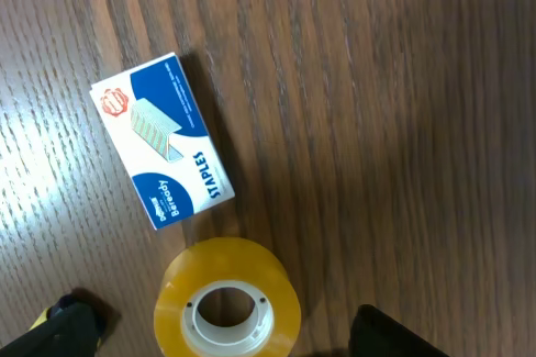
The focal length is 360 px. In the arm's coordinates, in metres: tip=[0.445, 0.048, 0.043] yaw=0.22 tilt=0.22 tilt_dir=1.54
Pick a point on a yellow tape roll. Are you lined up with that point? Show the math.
Yellow tape roll: at (223, 356)
Going straight down, the gripper lands at: (212, 270)
Error right in the picture ~ 0.005 m
Error up in the picture ~ -0.038 m
Picture right, in the arm's axes = (cos(yaw), sin(yaw)) = (cos(0.22), sin(0.22)) = (0.976, 0.218)
Picture up, in the arm's axes = (-sin(yaw), cos(yaw)) = (-0.218, 0.976)
Move = error right * picture right + error up * picture up = 0.005 * (0.976, 0.218) + (-0.038) * (-0.218, 0.976) = (0.013, -0.036) m
Target = tip + move = (0.445, 0.048) + (0.013, -0.036) = (0.458, 0.012) m
Length of the move = sqrt(0.013**2 + (-0.036)**2) = 0.038 m
Lined up (within 0.02 m)? 0.038 >= 0.02, so no
